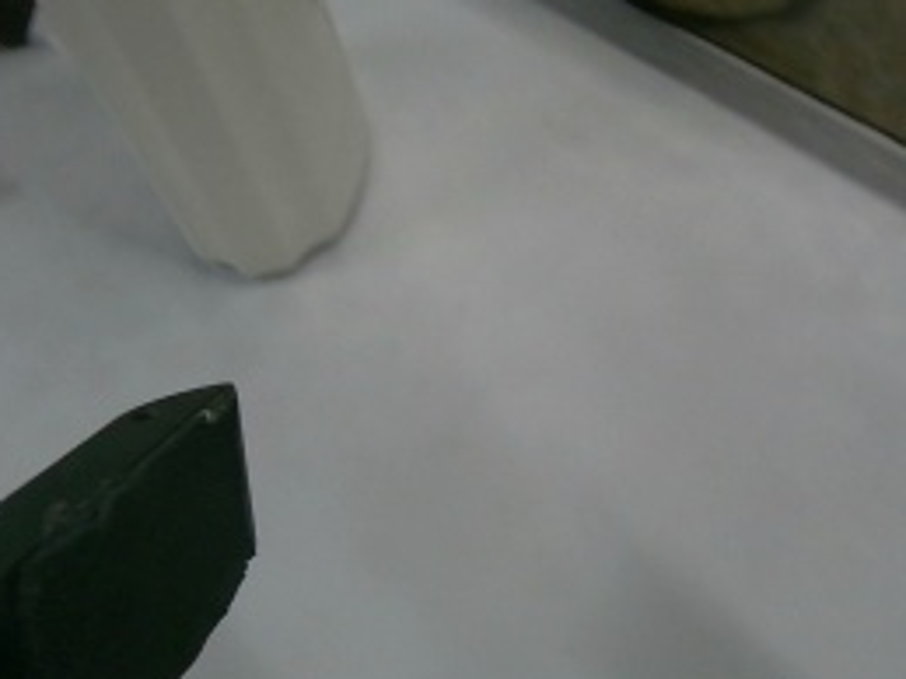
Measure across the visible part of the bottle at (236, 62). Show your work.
Actual size ~ 5.6 cm
Edges: (119, 122), (328, 17)
Size in the image = sqrt((328 - 119)**2 + (122 - 17)**2) = 234 px
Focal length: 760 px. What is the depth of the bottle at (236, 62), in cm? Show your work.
Distance from the camera = focal length * actual size / size in the image = 760 * 5.6 / 234 = 18.2 cm
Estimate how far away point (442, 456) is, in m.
0.176
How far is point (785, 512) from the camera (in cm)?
16.4
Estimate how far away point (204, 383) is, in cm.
19.1
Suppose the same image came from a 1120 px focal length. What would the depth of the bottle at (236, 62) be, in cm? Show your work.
Distance from the camera = focal length * actual size / size in the image = 1120 * 5.6 / 234 = 26.8 cm
